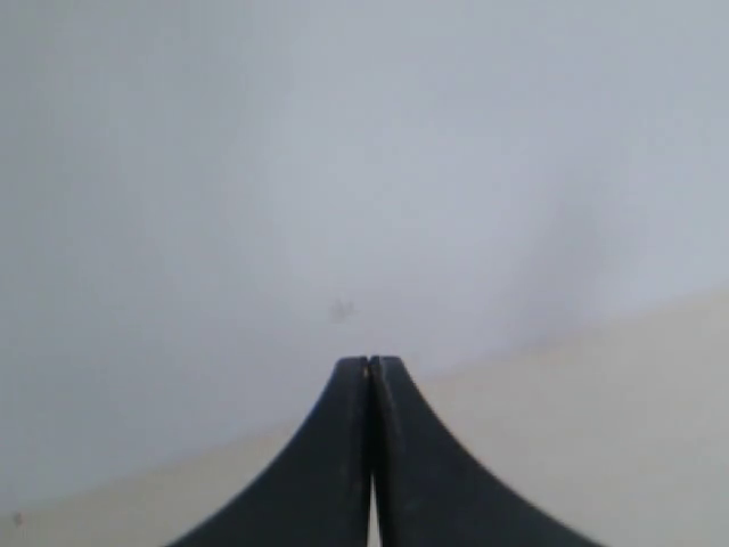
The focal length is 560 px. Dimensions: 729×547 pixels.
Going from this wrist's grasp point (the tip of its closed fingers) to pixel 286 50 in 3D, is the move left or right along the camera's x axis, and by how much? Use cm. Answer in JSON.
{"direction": "left", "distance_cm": 7.0}

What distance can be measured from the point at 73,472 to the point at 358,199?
16.97 inches

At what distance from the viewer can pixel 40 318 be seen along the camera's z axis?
543mm

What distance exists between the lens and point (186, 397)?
61.8 centimetres

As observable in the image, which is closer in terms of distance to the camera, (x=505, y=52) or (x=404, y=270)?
(x=505, y=52)

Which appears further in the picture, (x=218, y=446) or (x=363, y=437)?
(x=218, y=446)

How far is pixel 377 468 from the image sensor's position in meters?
0.098

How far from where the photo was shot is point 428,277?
25.31 inches

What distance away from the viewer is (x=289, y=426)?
66.6 centimetres

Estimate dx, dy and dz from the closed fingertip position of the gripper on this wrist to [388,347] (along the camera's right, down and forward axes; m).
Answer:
(0.030, 0.086, 0.545)

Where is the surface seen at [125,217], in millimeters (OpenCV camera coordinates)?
(-221, -29, 526)

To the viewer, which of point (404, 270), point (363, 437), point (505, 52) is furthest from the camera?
point (404, 270)

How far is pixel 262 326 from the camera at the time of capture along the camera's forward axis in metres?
0.608

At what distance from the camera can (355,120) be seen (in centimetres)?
54.8

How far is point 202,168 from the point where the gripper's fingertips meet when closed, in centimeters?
44.7

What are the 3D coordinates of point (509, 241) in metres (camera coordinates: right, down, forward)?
(0.172, -0.008, 0.655)

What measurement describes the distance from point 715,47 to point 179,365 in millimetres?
685

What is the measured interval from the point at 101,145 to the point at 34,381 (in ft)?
0.835

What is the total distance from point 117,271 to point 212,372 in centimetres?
15.1

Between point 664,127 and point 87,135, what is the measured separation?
0.610m

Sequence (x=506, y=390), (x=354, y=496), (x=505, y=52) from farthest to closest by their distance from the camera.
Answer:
(x=506, y=390)
(x=505, y=52)
(x=354, y=496)

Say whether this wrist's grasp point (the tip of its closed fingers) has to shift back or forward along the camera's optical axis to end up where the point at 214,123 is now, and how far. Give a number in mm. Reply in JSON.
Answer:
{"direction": "forward", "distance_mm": 394}

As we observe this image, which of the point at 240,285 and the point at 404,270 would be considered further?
the point at 404,270

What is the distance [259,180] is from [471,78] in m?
0.236

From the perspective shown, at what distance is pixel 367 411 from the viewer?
0.310 ft

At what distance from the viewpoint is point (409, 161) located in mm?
580

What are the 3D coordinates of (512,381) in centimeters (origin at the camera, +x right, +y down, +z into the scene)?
(18.4, 16.4, 69.1)
